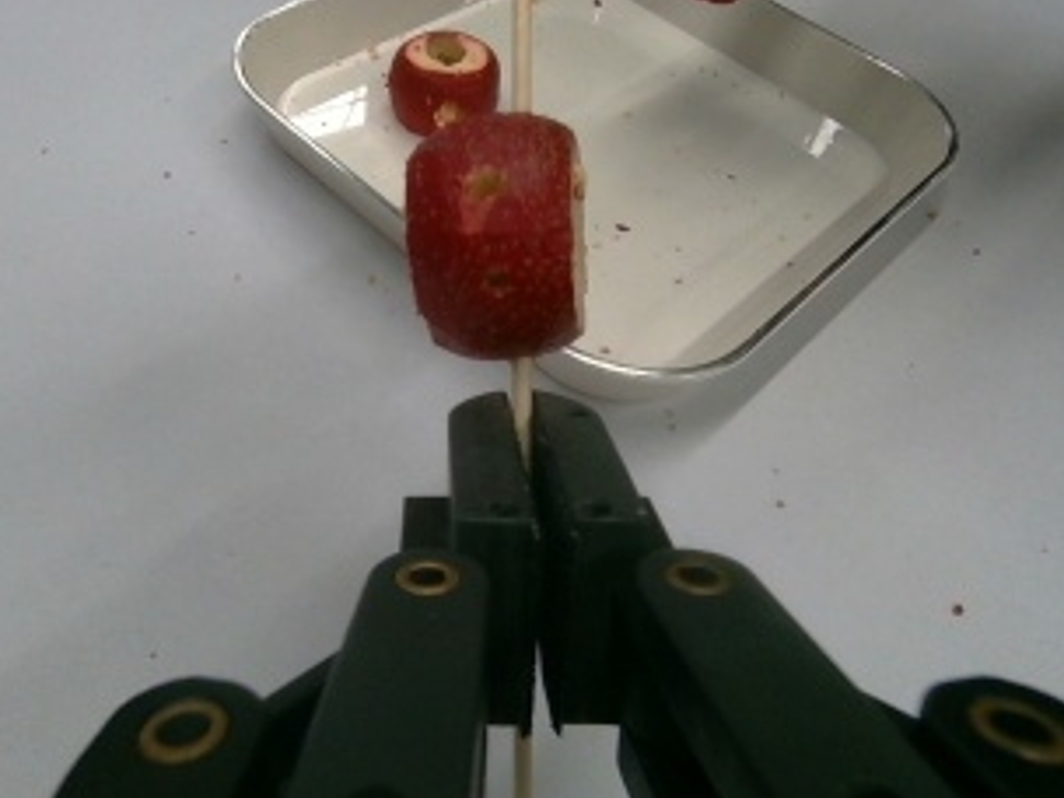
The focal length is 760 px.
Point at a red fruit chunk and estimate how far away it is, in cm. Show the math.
Pixel: (495, 246)
Edge pixels: (495, 113), (495, 358)
Span in the image = 358 - 113 = 245 px
Real span ≈ 2.5 cm
Distance from the camera = focal length * real span / span in the image = 760 * 2.5 / 245 = 7.8 cm
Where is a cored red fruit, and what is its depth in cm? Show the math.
Pixel: (446, 64)
Edge pixels: (393, 96), (495, 58)
Span in the image = sqrt((495 - 393)^2 + (96 - 58)^2) = 109 px
Real span ≈ 2.7 cm
Distance from the camera = focal length * real span / span in the image = 760 * 2.7 / 109 = 18.8 cm
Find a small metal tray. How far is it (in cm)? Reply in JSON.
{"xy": [768, 148], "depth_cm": 21.2}
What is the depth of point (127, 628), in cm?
12.9
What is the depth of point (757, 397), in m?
0.168
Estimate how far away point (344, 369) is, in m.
0.162
